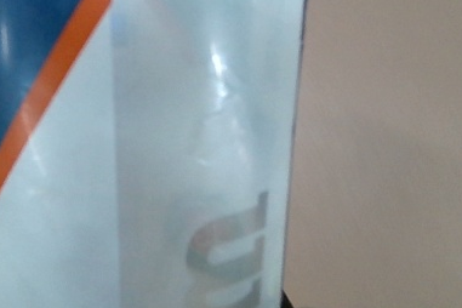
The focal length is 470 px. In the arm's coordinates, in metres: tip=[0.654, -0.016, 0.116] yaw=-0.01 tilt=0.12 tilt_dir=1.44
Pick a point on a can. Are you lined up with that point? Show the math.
Can: pixel (126, 119)
Where the gripper would land: (139, 279)
Offset right in the image ≈ 0.001 m
Offset up in the image ≈ 0.057 m
Image right, in the arm's axes = (cos(yaw), sin(yaw)) = (cos(-0.01), sin(-0.01)) = (1.000, -0.010)
Image up, in the arm's axes = (-sin(yaw), cos(yaw)) = (0.010, 1.000)
Move = offset right × image right + offset up × image up = 0.001 × (1.000, -0.010) + 0.057 × (0.010, 1.000) = (0.002, 0.057) m
Goal = tip + move = (0.654, -0.016) + (0.002, 0.057) = (0.656, 0.041) m
Length of the move = √(0.002² + 0.057²) = 0.057 m
Lined up (within 0.02 m)? 0.057 ≥ 0.02, so no
